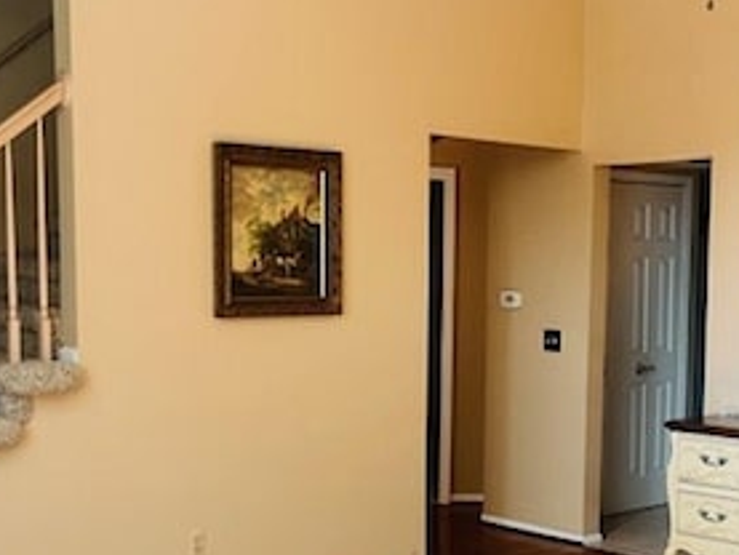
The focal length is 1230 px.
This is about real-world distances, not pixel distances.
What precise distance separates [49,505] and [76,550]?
0.21 meters

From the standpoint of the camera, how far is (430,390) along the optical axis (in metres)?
7.58

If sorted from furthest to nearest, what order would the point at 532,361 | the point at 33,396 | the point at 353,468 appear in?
the point at 532,361
the point at 353,468
the point at 33,396

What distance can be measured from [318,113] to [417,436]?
1.59 m

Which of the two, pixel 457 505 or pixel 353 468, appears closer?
pixel 353 468

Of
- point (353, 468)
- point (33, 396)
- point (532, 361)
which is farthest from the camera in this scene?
point (532, 361)

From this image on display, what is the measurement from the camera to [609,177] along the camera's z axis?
6.72m

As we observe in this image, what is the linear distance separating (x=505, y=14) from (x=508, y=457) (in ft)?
8.10

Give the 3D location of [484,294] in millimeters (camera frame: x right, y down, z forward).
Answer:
(712, 107, 7625)

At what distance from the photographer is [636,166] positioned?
670cm

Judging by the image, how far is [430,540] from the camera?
21.8 ft

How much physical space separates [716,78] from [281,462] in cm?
281

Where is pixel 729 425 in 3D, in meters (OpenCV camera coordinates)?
(1.63, 0.67, 5.41)

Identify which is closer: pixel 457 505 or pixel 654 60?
pixel 654 60

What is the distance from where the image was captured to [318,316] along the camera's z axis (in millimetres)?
5568

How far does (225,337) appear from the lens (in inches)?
208

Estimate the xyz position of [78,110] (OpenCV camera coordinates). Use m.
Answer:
(-1.07, -0.62, 4.90)

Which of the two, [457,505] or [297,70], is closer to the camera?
[297,70]

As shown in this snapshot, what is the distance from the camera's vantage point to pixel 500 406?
23.1 feet

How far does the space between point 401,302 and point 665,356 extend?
2.31m

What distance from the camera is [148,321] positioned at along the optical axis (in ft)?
16.7

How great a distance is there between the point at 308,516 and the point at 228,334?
922mm

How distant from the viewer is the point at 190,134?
5163 millimetres
